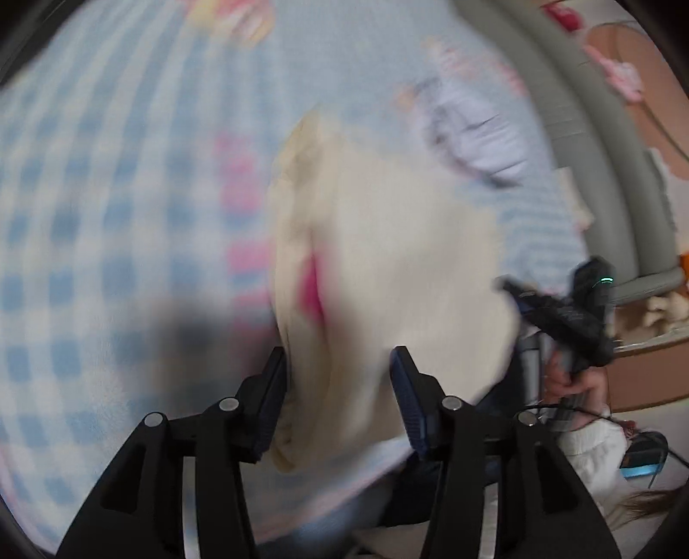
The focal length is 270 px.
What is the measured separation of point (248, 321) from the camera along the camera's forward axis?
11.8 centimetres

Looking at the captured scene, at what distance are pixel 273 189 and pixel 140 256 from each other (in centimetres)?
7.8

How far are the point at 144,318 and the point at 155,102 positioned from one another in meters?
0.122

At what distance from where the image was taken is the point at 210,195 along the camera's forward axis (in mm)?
114

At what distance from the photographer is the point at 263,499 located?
0.105m

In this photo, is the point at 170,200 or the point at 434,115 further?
the point at 434,115

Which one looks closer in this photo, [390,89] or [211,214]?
[211,214]

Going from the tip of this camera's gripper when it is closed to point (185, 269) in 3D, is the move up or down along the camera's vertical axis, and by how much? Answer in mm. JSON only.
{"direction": "up", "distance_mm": 42}

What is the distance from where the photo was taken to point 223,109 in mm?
121

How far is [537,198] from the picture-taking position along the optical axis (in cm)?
36.7

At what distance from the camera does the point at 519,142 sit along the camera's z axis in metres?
0.326

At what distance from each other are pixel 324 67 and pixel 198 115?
0.151 meters

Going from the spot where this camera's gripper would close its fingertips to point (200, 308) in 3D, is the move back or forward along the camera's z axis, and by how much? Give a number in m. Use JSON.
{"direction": "back", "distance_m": 0.025}

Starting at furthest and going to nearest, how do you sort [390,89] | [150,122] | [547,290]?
[547,290], [390,89], [150,122]

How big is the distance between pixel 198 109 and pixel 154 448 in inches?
6.43

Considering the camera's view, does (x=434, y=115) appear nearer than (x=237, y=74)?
No

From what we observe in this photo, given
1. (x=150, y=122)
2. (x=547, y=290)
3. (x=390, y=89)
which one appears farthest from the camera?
(x=547, y=290)

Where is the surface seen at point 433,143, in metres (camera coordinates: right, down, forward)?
(0.116, -0.174, 0.277)

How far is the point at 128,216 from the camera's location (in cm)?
8.9

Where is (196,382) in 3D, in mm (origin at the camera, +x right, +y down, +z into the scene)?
(-64, 43, 100)

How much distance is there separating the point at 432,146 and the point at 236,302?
285 mm

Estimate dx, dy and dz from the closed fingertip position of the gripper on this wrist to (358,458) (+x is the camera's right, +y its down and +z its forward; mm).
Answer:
(13, 78, 16)

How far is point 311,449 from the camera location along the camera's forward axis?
0.118 m

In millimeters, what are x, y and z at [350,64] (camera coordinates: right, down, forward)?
(13, -245, 217)

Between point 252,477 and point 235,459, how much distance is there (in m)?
0.075

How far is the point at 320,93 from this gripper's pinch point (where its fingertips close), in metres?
0.198

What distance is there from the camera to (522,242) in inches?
14.07
